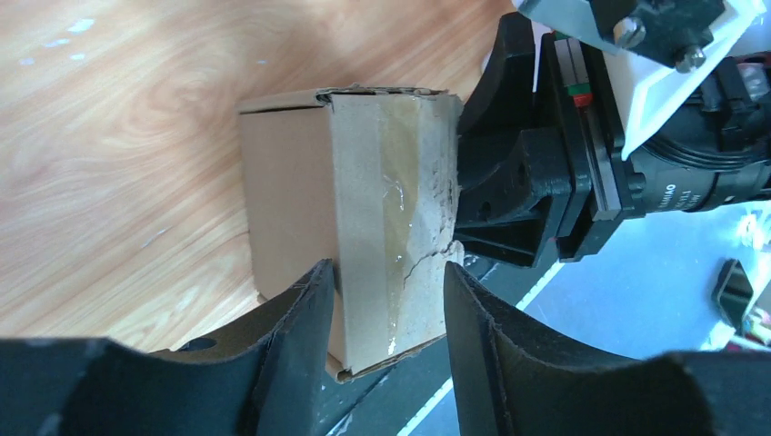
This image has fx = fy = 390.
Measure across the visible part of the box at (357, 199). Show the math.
Physical size ≈ 11.2 cm
Endpoints: (348, 88), (371, 371)
Apparent size = √((371 − 348)² + (371 − 88)²) = 284 px
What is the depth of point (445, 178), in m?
0.170
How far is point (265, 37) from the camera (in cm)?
21.3
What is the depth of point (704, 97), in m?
0.136
